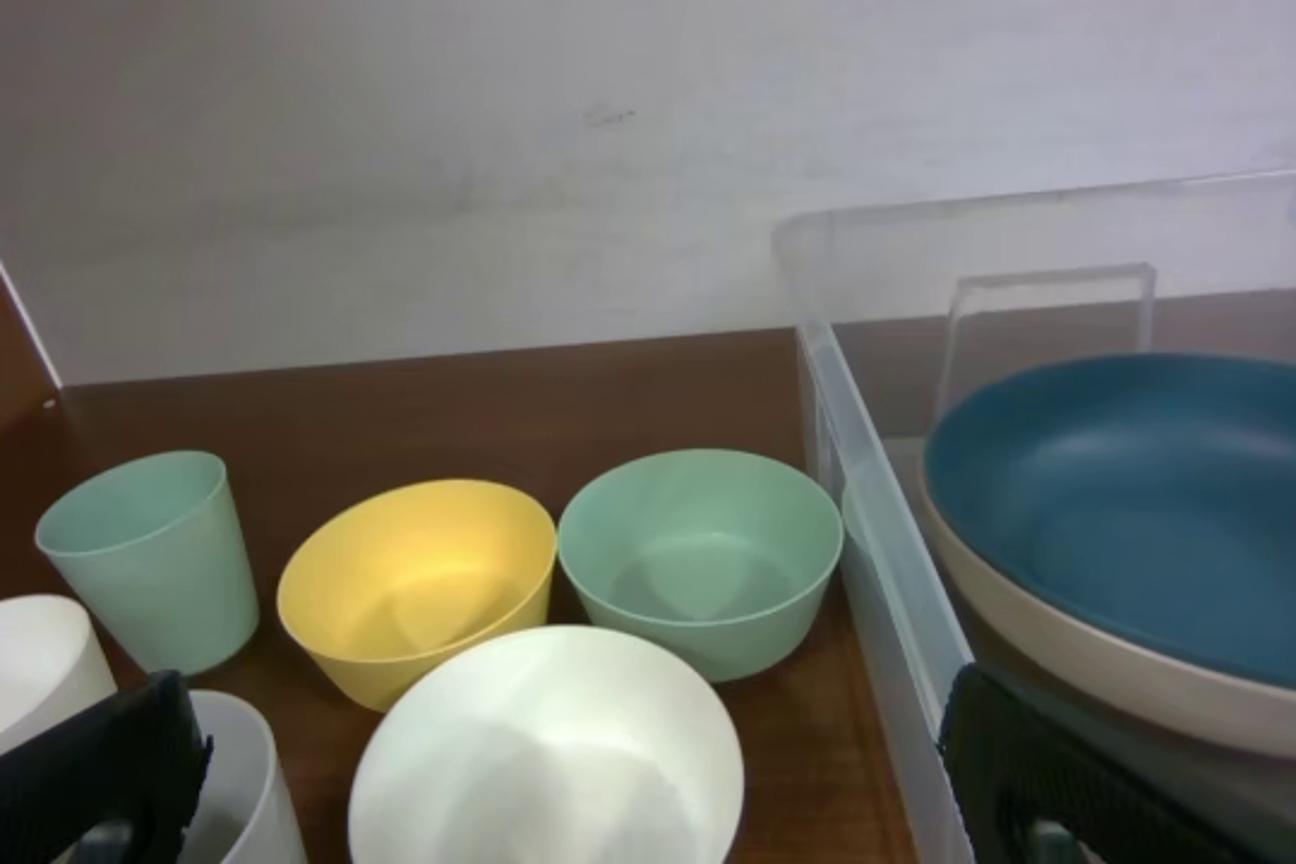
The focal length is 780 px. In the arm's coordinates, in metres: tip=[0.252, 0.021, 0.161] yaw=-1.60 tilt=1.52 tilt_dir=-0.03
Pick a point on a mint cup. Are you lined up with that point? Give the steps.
Mint cup: at (704, 529)
Where the gripper would land if it went straight down: below the picture
Error right in the picture ≈ 0.044 m
Error up in the picture ≈ 0.250 m
Picture right, in the arm's axes = (cos(yaw), sin(yaw)) = (cos(-1.60), sin(-1.60)) = (-0.029, -1.000)
Picture up, in the arm's axes = (-sin(yaw), cos(yaw)) = (1.000, -0.029)
Move = error right × picture right + error up × picture up = 0.044 × (-0.029, -1.000) + 0.250 × (1.000, -0.029) = (0.249, -0.051) m
Target = tip + move = (0.252, 0.021) + (0.249, -0.051) = (0.501, -0.030) m
Length of the move = √(0.249² + (-0.051)²) = 0.254 m
Lined up (within 0.02 m)? 0.254 ≥ 0.02, so no
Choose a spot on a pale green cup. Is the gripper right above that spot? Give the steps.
Pale green cup: at (159, 608)
Where the gripper would land if it went straight down: below the picture
Error right in the picture ≈ -0.192 m
Error up in the picture ≈ 0.181 m
Picture right, in the arm's axes = (cos(yaw), sin(yaw)) = (cos(-1.60), sin(-1.60)) = (-0.029, -1.000)
Picture up, in the arm's axes = (-sin(yaw), cos(yaw)) = (1.000, -0.029)
Move = error right × picture right + error up × picture up = -0.192 × (-0.029, -1.000) + 0.181 × (1.000, -0.029) = (0.187, 0.187) m
Target = tip + move = (0.252, 0.021) + (0.187, 0.187) = (0.439, 0.208) m
Length of the move = √(0.187² + 0.187²) = 0.264 m
Lined up (within 0.02 m)? 0.264 ≥ 0.02, so no
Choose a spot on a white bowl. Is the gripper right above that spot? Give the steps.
White bowl: at (555, 757)
Where the gripper would land if it went straight down: below the picture
Error right in the picture ≈ -0.029 m
Error up in the picture ≈ 0.124 m
Picture right, in the arm's axes = (cos(yaw), sin(yaw)) = (cos(-1.60), sin(-1.60)) = (-0.029, -1.000)
Picture up, in the arm's axes = (-sin(yaw), cos(yaw)) = (1.000, -0.029)
Move = error right × picture right + error up × picture up = -0.029 × (-0.029, -1.000) + 0.124 × (1.000, -0.029) = (0.125, 0.025) m
Target = tip + move = (0.252, 0.021) + (0.125, 0.025) = (0.377, 0.046) m
Length of the move = √(0.125² + 0.025²) = 0.127 m
Lined up (within 0.02 m)? 0.127 ≥ 0.02, so no
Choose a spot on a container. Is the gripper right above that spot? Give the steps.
Container: at (416, 577)
Where the gripper would land if it went straight down: below the picture
Error right in the picture ≈ -0.101 m
Error up in the picture ≈ 0.238 m
Picture right, in the arm's axes = (cos(yaw), sin(yaw)) = (cos(-1.60), sin(-1.60)) = (-0.029, -1.000)
Picture up, in the arm's axes = (-sin(yaw), cos(yaw)) = (1.000, -0.029)
Move = error right × picture right + error up × picture up = -0.101 × (-0.029, -1.000) + 0.238 × (1.000, -0.029) = (0.241, 0.094) m
Target = tip + move = (0.252, 0.021) + (0.241, 0.094) = (0.493, 0.115) m
Length of the move = √(0.241² + 0.094²) = 0.259 m
Lined up (within 0.02 m)? 0.259 ≥ 0.02, so no
